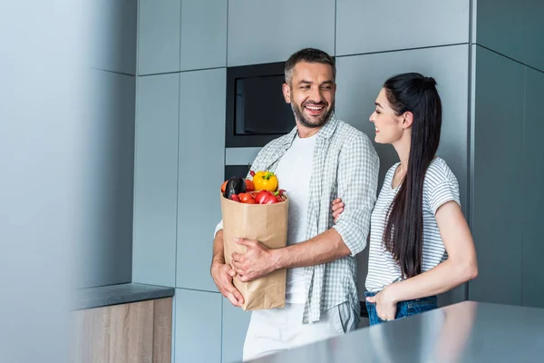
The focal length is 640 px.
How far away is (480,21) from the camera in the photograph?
2.38 meters

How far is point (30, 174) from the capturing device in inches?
8.0

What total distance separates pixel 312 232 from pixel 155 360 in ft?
4.98

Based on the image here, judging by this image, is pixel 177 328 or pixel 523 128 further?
pixel 177 328

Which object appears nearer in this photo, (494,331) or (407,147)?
(494,331)

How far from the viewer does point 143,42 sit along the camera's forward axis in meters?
3.42

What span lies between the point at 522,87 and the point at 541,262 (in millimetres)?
781

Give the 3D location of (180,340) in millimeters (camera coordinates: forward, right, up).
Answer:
(3205, -458, -799)

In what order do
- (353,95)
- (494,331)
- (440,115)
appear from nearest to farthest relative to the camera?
1. (494,331)
2. (440,115)
3. (353,95)

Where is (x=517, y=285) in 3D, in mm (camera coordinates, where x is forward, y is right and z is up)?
(2652, 1019, -431)

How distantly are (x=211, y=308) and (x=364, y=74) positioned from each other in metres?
1.33

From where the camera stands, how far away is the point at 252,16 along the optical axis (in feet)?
9.81

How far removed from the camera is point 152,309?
315 centimetres

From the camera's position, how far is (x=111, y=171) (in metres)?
3.33

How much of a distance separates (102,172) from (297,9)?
271 centimetres

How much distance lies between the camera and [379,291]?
5.93 feet

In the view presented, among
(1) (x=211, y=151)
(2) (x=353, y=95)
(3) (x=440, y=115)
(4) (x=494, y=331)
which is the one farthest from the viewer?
(1) (x=211, y=151)

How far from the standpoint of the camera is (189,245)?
10.5ft

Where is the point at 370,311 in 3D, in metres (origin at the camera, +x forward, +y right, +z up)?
(1.83, 0.28, -0.37)

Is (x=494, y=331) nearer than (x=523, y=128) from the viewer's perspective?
Yes

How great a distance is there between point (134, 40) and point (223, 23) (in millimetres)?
603

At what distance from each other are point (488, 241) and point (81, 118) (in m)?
2.41

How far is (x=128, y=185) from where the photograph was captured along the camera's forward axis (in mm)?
3406
